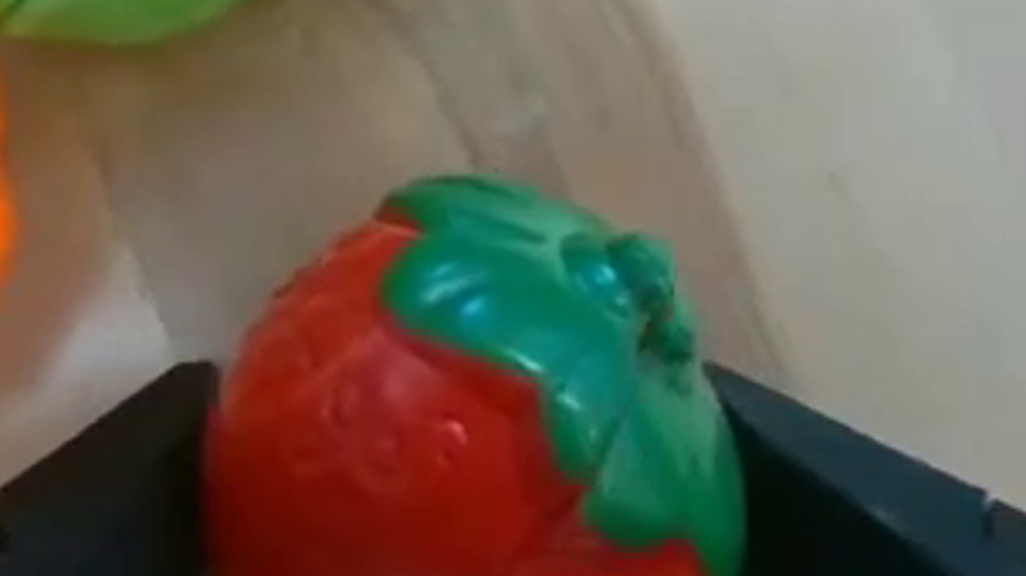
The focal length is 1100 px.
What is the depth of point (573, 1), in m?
0.115
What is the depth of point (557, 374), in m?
0.073
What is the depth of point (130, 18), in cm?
8.9
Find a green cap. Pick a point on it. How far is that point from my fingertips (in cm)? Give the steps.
Where the fingertips would meet: at (480, 413), depth ≈ 10.9 cm
Green cap: at (519, 296), depth ≈ 7.6 cm
Forward = object depth - fingertip depth = 7.6 - 10.9 = -3.3 cm
Right of the fingertips ≈ 0.0 cm
Down from the fingertips ≈ -1.4 cm
Distance = sqrt(forward^2 + right^2 + down^2) = sqrt((-3.3)^2 + 0.0^2 + (-1.4)^2) = 3.6 cm
